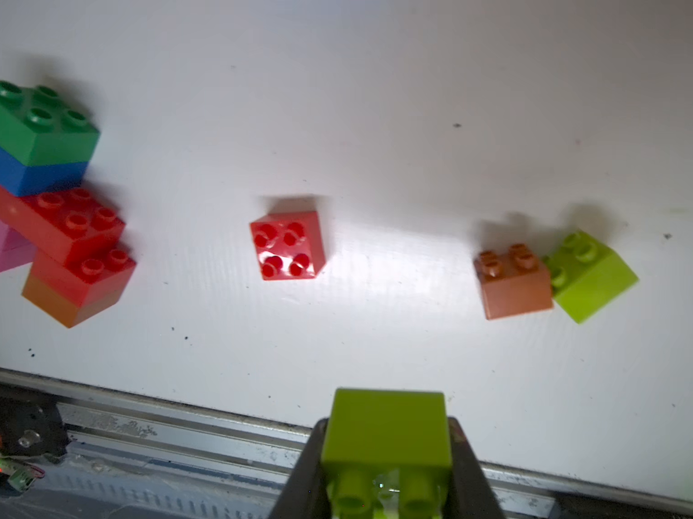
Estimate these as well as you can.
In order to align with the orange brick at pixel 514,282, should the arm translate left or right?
right

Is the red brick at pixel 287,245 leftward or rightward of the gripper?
left

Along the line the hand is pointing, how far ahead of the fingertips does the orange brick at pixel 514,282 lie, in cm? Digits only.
6

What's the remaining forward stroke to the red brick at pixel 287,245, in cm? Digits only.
9

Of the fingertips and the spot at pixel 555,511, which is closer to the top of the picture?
the fingertips

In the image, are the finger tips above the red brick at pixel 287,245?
no

